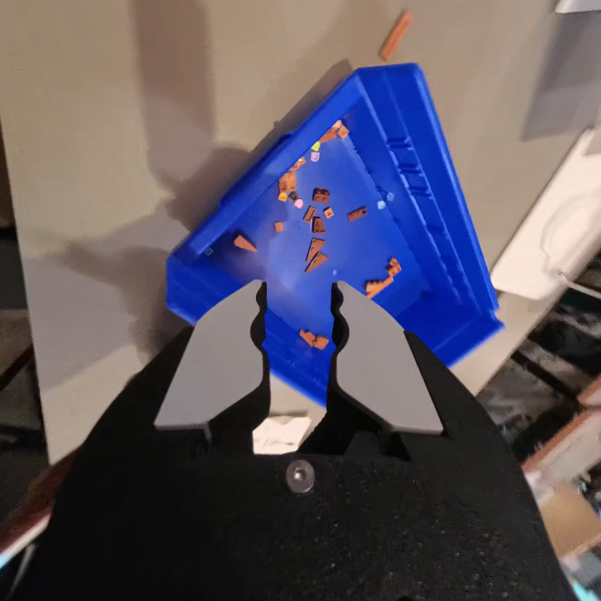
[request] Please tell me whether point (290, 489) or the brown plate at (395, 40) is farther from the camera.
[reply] the brown plate at (395, 40)
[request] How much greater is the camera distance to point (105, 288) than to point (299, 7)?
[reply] 2.4 inches
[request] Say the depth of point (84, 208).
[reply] 8.5 inches
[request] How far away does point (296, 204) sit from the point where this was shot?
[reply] 10.2 inches
